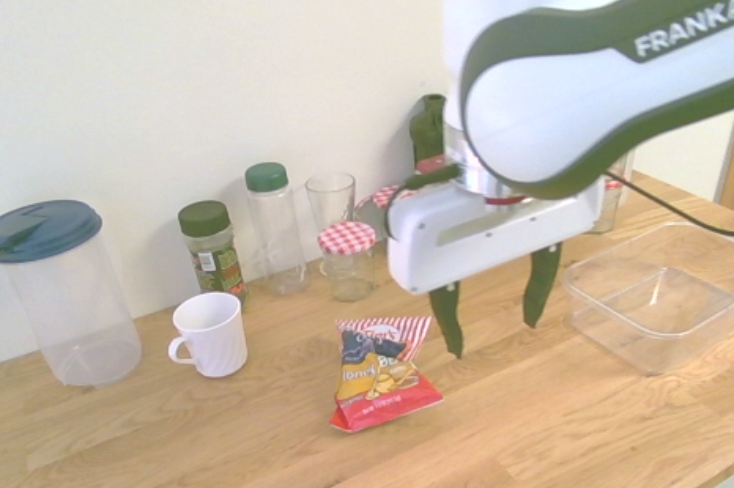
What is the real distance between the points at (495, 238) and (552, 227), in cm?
5.9
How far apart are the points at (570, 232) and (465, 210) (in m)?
0.122
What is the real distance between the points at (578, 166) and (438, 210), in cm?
16.7
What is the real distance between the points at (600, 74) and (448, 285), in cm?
26.1
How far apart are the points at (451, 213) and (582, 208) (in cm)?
13.6
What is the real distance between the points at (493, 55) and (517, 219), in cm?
21.2
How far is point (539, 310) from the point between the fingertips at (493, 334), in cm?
5.0
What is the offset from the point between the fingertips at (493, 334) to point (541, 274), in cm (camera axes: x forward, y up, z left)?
-3.4, 5.6, -3.8
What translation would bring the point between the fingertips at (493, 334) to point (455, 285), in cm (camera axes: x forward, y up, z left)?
-7.5, 4.3, 4.5
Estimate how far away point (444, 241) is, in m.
0.497
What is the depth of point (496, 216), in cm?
50.9
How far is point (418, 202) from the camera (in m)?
0.477
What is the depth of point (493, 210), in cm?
50.4
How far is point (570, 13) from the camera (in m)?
0.301
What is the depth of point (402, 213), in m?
0.480
